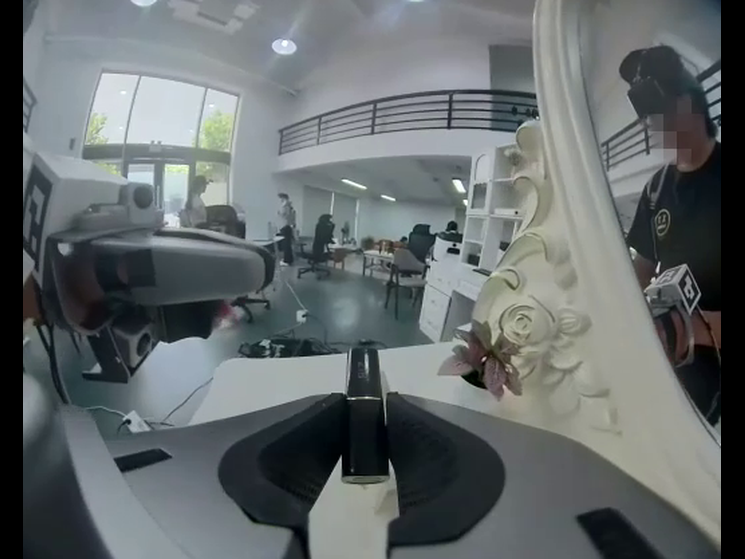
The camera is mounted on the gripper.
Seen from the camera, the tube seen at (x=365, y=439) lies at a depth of 8.8 cm.
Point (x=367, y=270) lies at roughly 425.6 cm from the camera.
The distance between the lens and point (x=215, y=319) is 13.0 cm.
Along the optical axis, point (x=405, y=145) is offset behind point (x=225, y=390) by 300.4 cm.
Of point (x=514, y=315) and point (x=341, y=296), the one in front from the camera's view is point (x=514, y=315).
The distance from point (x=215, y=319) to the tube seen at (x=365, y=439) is 13.5 cm.
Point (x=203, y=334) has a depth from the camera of 13.1 cm.
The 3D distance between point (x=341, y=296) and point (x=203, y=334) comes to 277.2 cm.
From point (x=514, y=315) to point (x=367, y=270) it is 406.8 cm.
